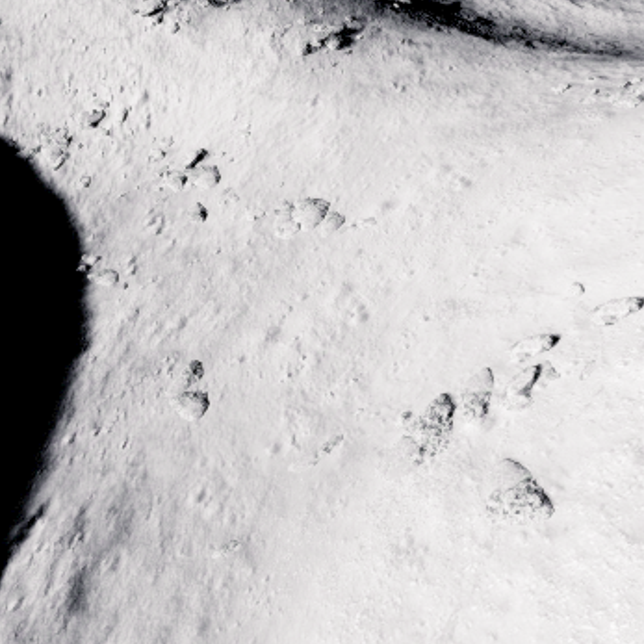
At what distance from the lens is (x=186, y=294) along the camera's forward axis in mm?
28283

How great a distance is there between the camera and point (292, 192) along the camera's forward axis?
31.5 m

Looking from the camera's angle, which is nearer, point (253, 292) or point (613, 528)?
point (613, 528)

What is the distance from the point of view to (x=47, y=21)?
144 feet

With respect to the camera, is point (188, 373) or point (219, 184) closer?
point (188, 373)

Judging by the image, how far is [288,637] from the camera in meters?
12.5

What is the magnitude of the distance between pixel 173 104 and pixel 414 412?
104 ft

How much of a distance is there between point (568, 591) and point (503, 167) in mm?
18544

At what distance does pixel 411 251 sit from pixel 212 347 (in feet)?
28.0

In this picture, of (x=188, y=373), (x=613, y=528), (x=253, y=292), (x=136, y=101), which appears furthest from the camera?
(x=136, y=101)

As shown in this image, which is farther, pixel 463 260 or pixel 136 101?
pixel 136 101

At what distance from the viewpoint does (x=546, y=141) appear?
23976mm

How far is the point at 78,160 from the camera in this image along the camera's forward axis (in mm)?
38776

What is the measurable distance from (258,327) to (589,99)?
18064 mm

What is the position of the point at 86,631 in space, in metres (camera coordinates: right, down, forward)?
(-5.08, 6.67, 15.50)

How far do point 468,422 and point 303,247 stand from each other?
579 inches

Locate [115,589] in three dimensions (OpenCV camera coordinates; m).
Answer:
(-4.73, 6.12, 16.26)

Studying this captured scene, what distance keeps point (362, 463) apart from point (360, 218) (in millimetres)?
14298

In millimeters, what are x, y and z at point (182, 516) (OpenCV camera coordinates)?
(-3519, 4934, 17465)

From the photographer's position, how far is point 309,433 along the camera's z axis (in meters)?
17.9

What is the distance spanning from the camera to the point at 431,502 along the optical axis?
1320 cm

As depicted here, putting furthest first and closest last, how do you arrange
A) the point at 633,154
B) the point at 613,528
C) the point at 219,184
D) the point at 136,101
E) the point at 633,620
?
1. the point at 136,101
2. the point at 219,184
3. the point at 633,154
4. the point at 613,528
5. the point at 633,620

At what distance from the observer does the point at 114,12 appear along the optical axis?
143ft
